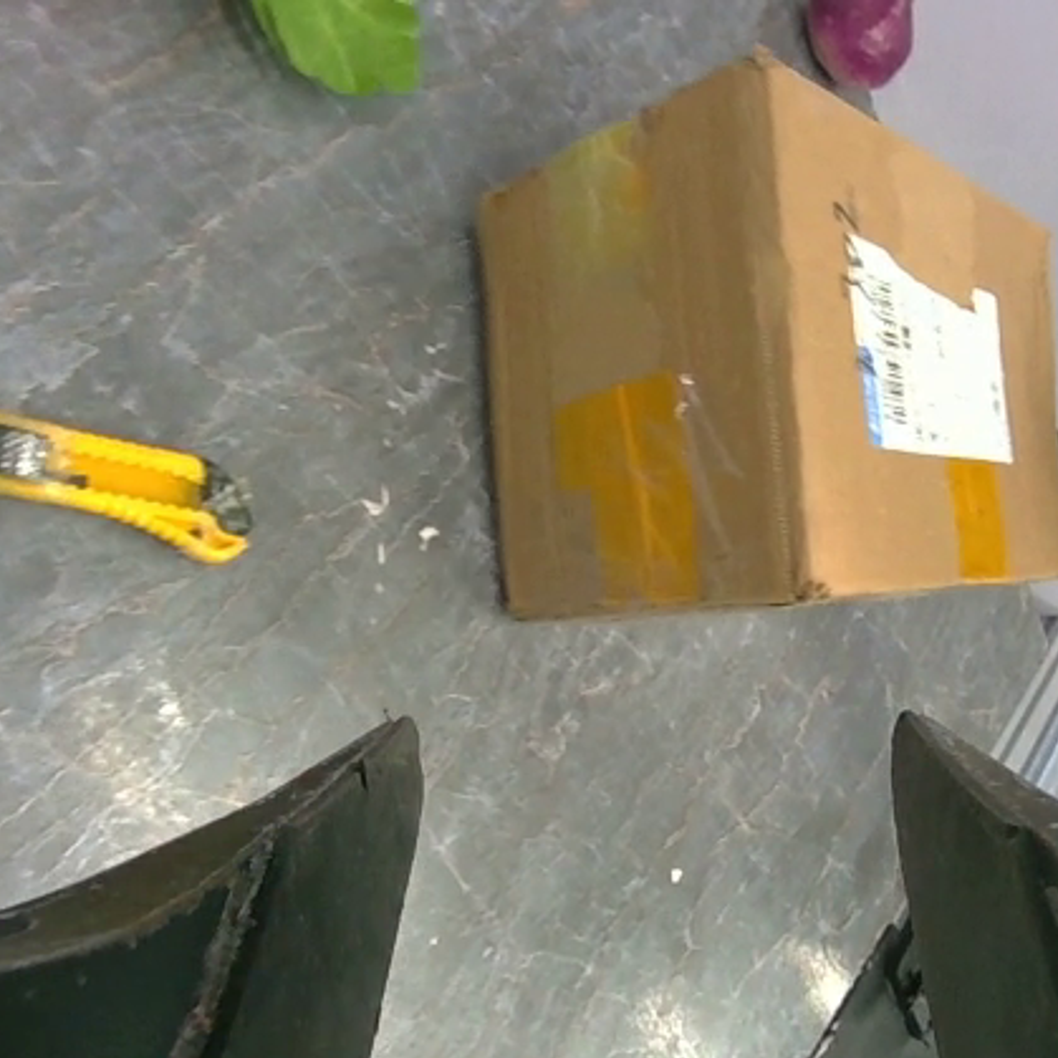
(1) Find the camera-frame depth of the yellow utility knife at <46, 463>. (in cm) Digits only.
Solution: 28.4
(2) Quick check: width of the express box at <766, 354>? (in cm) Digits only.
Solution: 17.5
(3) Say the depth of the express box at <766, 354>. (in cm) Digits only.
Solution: 31.7
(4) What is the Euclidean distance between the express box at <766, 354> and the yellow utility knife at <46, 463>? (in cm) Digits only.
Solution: 21.7
